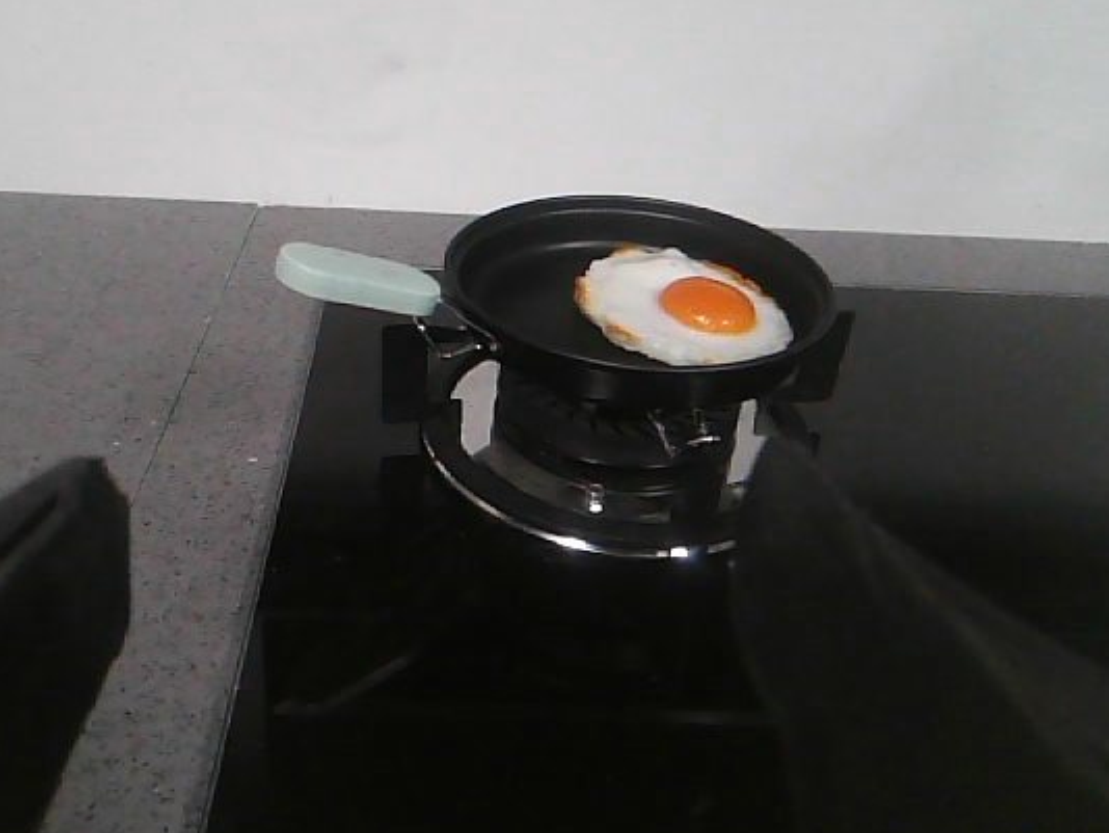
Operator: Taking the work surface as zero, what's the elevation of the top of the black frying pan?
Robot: It reaches 117mm.
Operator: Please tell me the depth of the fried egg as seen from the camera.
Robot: The camera is 435mm from the fried egg.
